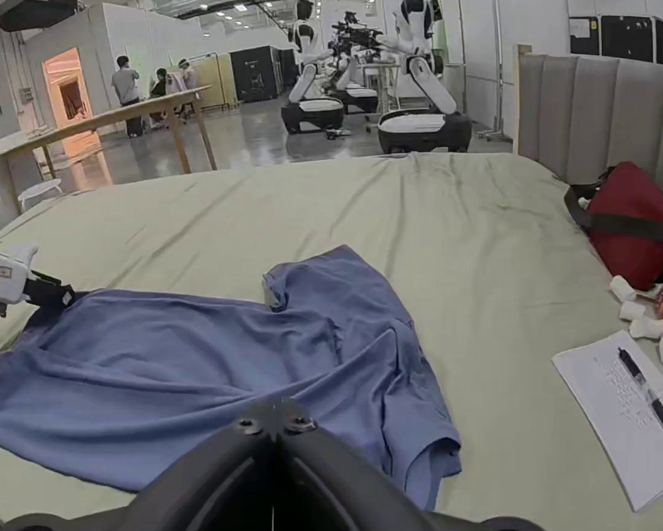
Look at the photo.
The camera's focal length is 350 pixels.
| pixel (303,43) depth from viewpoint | 320 cm |
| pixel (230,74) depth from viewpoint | 680 cm |
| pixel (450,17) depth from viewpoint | 342 cm |
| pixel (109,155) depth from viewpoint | 483 cm |
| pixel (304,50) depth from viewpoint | 326 cm |
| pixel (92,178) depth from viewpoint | 373 cm |
